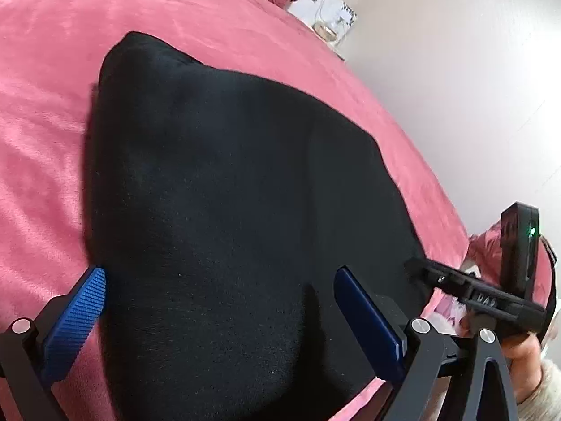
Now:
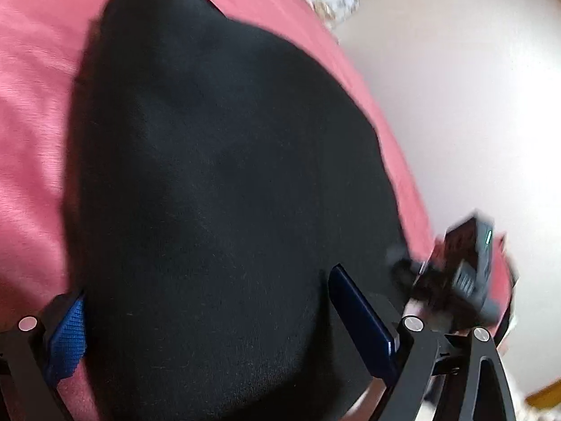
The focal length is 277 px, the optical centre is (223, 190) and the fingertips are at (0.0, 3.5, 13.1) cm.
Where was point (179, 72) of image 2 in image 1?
[156, 126]
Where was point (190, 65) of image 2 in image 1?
[164, 118]
